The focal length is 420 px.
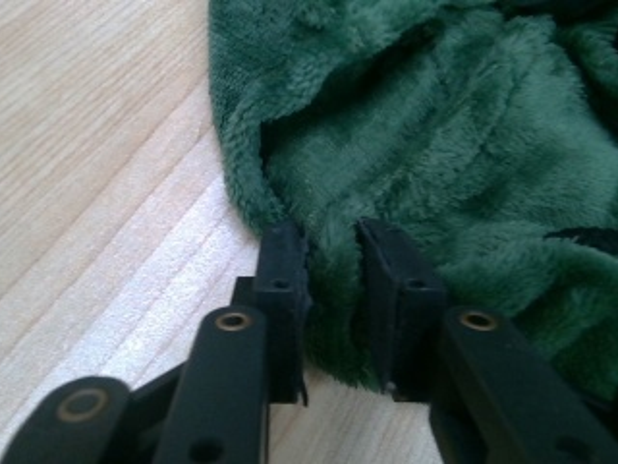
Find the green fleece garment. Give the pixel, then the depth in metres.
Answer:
(476, 145), 0.101 metres

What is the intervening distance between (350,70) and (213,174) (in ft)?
0.149

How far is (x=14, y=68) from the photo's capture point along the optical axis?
113 mm

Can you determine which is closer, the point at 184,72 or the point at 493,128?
the point at 493,128

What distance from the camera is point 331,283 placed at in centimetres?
9.0

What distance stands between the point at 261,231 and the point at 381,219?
28mm

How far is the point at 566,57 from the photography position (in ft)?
0.376

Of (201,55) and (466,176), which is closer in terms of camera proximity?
(466,176)

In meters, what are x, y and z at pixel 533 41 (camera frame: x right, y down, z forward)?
(0.057, -0.049, 0.110)

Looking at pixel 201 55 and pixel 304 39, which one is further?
pixel 201 55

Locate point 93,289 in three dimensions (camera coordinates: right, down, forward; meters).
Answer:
(-0.055, 0.015, 0.104)

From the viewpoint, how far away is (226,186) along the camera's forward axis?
0.110 metres

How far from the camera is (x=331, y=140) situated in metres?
0.102

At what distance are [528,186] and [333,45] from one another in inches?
2.21

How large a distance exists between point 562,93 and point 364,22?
0.172 ft

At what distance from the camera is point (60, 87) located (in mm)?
114

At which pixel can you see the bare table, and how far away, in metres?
(31,165), 0.108 metres

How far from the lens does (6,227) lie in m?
0.103

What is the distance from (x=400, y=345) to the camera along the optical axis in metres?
0.076
